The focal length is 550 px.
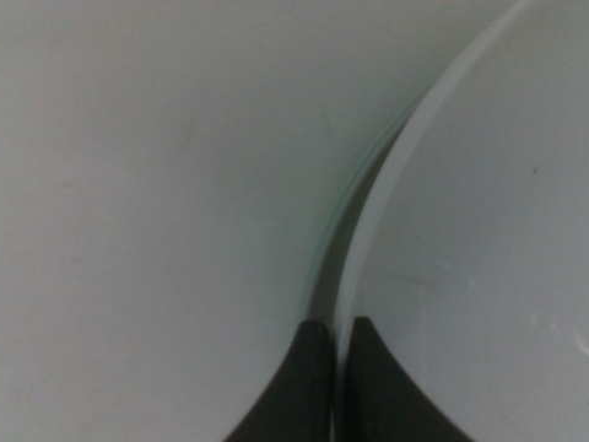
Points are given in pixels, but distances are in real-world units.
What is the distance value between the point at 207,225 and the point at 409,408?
8.4 centimetres

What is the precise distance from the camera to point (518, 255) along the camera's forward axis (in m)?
0.142

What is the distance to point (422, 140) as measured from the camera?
146mm

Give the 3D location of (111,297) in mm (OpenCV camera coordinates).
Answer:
(-47, 20, 146)

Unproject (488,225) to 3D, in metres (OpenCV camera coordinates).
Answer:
(0.049, 0.001, 0.139)

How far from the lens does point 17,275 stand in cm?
13.9

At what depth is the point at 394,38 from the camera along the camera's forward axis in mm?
159

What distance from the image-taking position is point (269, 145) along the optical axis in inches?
6.01

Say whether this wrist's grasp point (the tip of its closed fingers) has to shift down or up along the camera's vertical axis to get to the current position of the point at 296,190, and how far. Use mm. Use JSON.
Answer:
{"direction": "up", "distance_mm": 40}

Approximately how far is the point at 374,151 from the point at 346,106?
0.015m

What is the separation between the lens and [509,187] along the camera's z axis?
0.453 feet

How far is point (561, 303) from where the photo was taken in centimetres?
14.6

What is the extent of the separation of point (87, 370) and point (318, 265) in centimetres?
6.7

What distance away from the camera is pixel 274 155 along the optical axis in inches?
6.04

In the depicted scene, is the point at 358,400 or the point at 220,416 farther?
the point at 220,416

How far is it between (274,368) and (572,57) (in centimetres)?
11.5

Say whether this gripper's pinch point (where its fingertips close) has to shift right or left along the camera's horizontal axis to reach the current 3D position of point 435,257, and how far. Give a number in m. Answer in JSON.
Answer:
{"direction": "right", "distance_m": 0.026}

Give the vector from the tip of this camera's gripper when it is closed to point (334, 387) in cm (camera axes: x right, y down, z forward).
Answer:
(-0.1, 0.2, -1.0)

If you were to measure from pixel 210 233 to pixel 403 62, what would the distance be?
7.4 centimetres

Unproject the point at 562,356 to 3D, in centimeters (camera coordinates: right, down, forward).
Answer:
(7.3, 3.7, 14.9)

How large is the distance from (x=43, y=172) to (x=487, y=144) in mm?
109

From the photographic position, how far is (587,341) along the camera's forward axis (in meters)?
0.150

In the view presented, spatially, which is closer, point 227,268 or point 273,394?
point 273,394

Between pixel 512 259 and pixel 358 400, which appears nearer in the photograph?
pixel 358 400

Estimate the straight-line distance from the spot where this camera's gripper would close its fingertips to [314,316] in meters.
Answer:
0.042
